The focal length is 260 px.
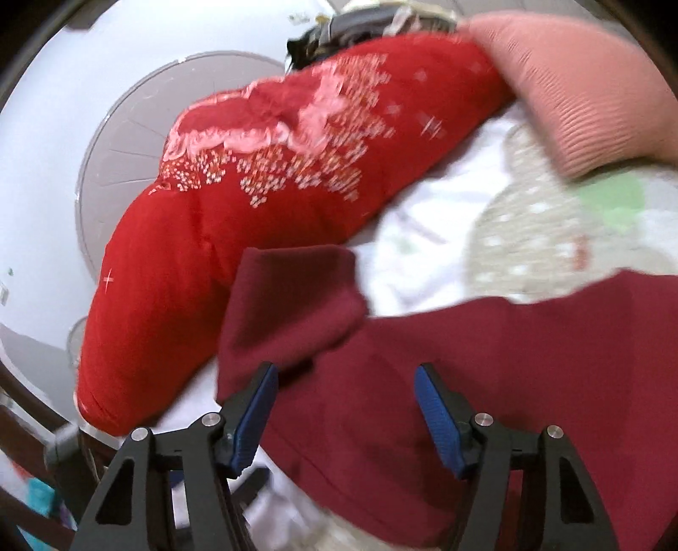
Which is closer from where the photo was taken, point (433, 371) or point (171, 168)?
point (433, 371)

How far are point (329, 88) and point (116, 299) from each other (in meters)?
0.311

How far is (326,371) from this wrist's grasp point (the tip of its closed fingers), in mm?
39

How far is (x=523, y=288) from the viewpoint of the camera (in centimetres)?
14.6

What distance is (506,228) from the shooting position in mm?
173

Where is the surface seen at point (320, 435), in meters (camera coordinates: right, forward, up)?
(-0.012, 0.143, -0.081)

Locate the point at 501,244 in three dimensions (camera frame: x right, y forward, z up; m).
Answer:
(0.122, 0.168, 0.042)

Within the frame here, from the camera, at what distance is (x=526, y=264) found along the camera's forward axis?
0.152m

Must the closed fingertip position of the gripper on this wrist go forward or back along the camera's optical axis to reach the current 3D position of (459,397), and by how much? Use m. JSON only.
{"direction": "back", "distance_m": 0.049}

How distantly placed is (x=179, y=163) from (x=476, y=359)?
302 mm

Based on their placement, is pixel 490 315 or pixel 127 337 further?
pixel 127 337

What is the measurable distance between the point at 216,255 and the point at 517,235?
238 mm

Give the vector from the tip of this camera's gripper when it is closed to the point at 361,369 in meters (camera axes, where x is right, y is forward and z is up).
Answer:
(0.012, 0.022, -0.004)

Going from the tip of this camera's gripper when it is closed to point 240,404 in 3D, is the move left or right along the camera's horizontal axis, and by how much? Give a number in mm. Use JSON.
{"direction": "left", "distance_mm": 35}

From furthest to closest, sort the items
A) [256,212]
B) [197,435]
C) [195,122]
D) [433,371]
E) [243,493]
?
1. [195,122]
2. [256,212]
3. [243,493]
4. [433,371]
5. [197,435]

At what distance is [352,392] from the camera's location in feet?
0.470

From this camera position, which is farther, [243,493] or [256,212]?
[256,212]

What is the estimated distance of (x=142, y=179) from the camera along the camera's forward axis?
716 mm

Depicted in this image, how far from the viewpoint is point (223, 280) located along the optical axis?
0.199 meters

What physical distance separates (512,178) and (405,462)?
0.849ft

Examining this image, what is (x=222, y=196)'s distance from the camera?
0.187m

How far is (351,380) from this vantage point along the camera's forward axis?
149 mm

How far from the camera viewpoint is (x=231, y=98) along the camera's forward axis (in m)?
0.258

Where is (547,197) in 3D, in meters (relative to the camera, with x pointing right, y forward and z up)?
(0.182, 0.163, 0.090)

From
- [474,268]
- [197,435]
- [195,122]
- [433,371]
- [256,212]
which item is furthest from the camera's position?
[195,122]

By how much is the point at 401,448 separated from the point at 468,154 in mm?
328

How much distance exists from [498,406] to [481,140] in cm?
33.6
